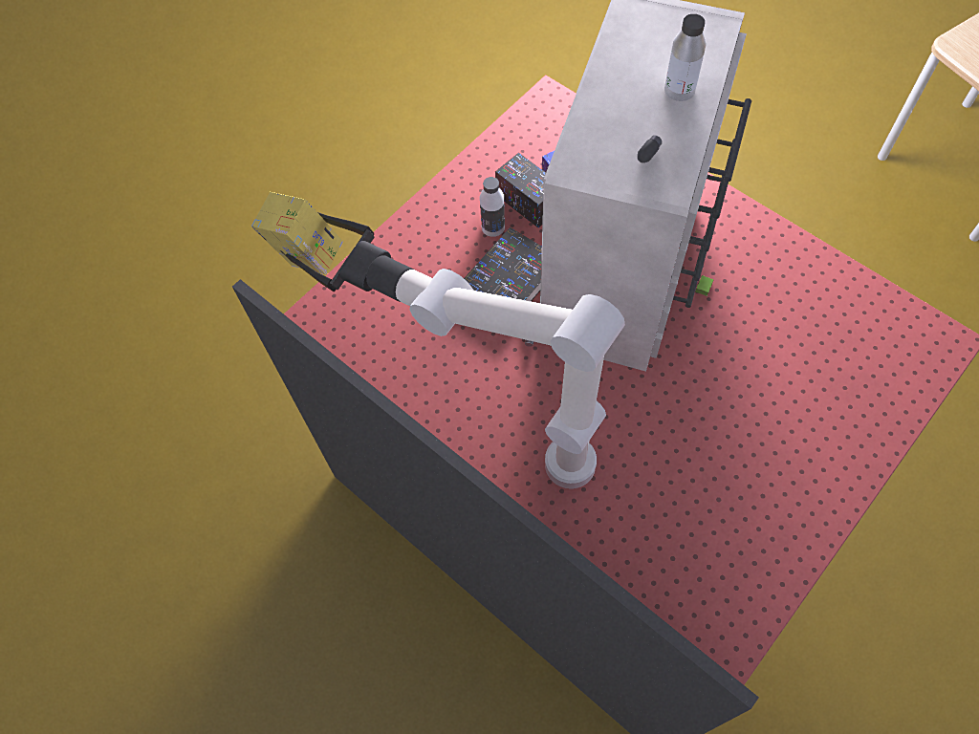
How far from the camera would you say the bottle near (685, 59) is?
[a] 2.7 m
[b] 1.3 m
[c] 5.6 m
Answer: [b] 1.3 m
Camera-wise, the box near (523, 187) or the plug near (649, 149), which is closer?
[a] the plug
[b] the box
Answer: [a] the plug
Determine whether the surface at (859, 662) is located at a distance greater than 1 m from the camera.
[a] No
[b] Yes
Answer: [b] Yes
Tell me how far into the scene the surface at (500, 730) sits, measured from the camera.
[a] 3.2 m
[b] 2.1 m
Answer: [b] 2.1 m
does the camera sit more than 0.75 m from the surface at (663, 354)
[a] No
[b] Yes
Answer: [b] Yes
